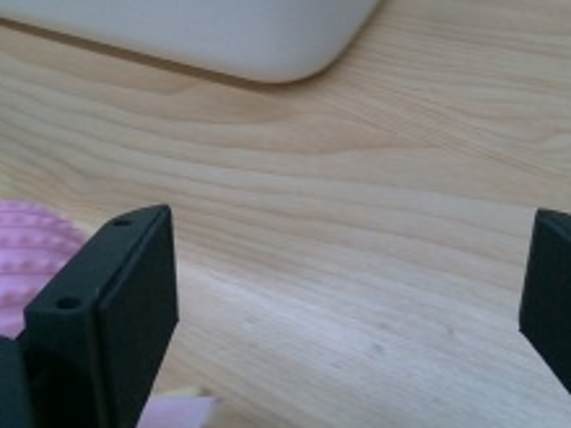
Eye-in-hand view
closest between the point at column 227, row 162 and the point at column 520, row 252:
The point at column 520, row 252.
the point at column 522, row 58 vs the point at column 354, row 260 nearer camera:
The point at column 354, row 260.
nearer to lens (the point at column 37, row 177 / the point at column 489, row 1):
The point at column 37, row 177.
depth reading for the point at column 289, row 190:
20.9 centimetres.
